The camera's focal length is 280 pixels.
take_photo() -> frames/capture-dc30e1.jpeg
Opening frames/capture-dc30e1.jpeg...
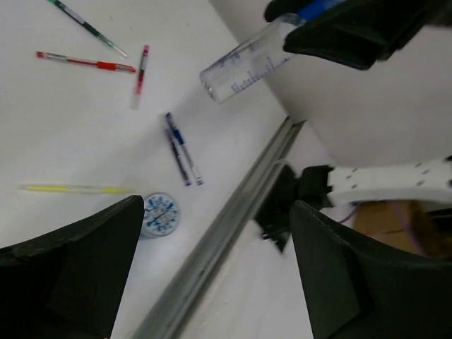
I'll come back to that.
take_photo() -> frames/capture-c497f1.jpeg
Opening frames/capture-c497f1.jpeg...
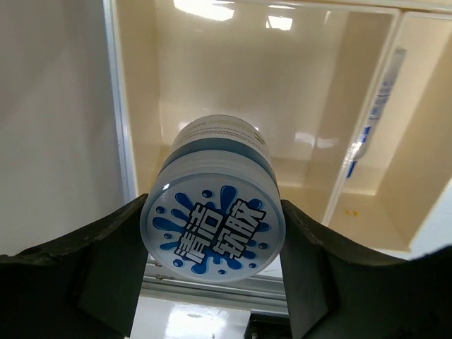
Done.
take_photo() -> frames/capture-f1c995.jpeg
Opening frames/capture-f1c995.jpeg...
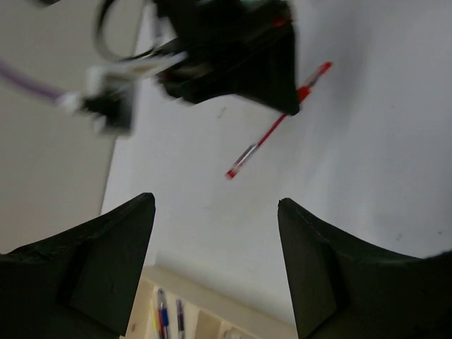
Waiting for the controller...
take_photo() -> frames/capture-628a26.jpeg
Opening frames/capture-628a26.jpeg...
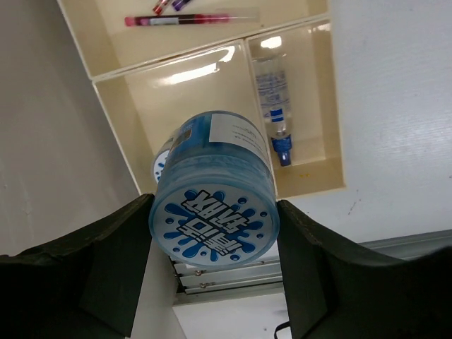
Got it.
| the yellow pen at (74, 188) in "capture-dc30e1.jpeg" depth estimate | 39.0cm |
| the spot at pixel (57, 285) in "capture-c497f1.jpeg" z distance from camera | 6.3cm |
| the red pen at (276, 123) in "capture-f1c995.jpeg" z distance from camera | 44.9cm |
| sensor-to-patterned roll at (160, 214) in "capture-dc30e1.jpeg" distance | 39.2cm |
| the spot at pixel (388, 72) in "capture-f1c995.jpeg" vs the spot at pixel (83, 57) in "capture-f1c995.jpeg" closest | The spot at pixel (388, 72) in "capture-f1c995.jpeg" |
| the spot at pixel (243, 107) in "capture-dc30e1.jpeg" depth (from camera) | 67.2cm |
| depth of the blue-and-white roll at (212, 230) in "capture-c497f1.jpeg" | 11.6cm |
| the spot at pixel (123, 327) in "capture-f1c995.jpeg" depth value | 10.9cm |
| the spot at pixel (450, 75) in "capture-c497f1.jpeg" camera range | 20.7cm |
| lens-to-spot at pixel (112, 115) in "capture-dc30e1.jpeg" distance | 45.3cm |
